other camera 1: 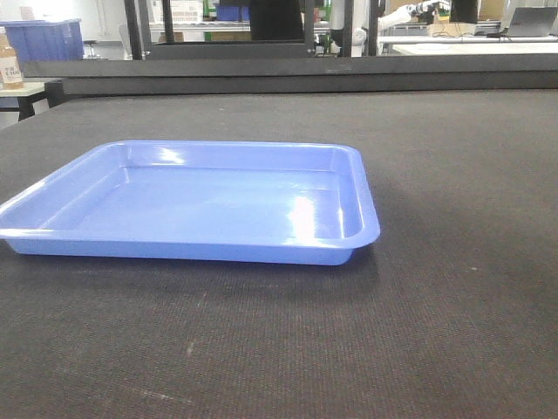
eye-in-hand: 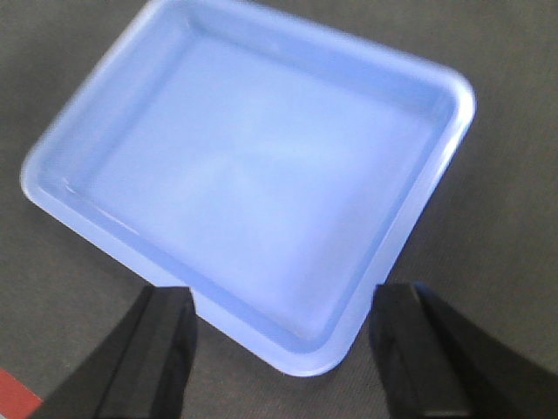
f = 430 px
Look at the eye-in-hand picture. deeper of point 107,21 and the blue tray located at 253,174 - point 107,21
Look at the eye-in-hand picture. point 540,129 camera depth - 35 cm
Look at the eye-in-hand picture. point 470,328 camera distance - 9 cm
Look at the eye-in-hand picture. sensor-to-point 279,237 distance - 37 cm
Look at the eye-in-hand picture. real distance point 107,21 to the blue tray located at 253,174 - 30 cm
